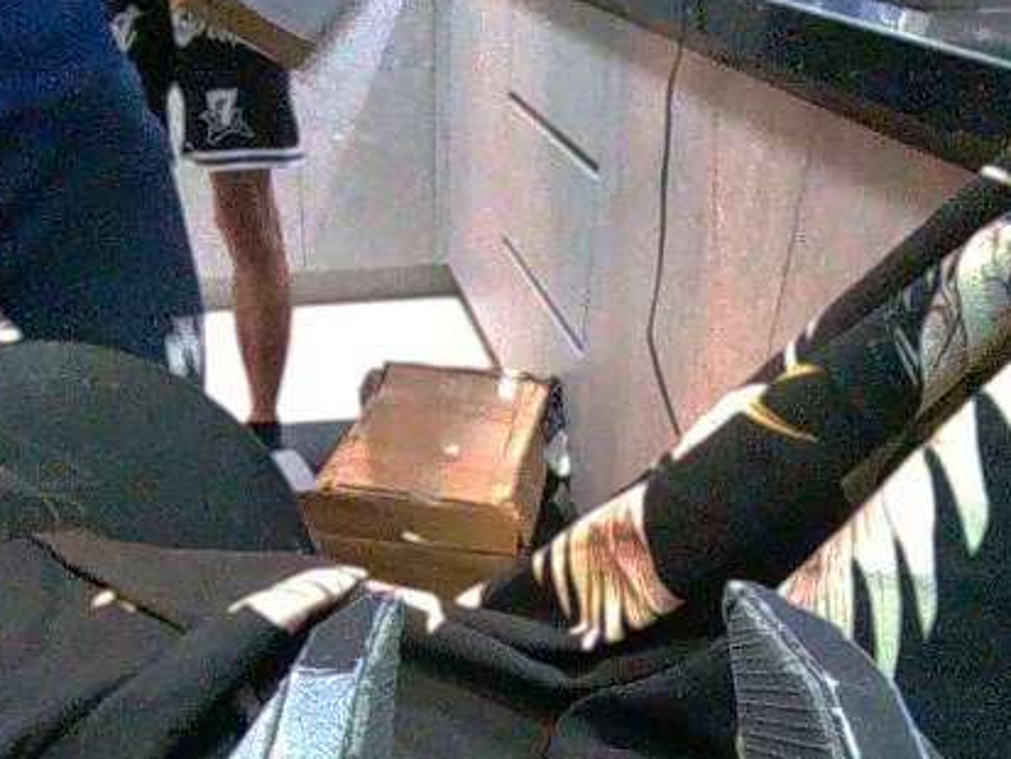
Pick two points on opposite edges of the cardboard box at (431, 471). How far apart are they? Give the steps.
Real size ~ 24.5 cm
Opposite edges: (340, 448), (539, 500)
Apparent size = sqrt((539 - 340)**2 + (500 - 448)**2) = 206 px
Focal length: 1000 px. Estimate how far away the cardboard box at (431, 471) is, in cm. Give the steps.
Depth = focal length * real size / apparent size = 1000 * 24.5 / 206 = 118.9 cm
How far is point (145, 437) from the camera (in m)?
0.446
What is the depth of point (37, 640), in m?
0.247
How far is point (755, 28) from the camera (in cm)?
78.0
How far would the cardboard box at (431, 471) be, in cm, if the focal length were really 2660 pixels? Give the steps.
Depth = focal length * real size / apparent size = 2660 * 24.5 / 206 = 316.4 cm
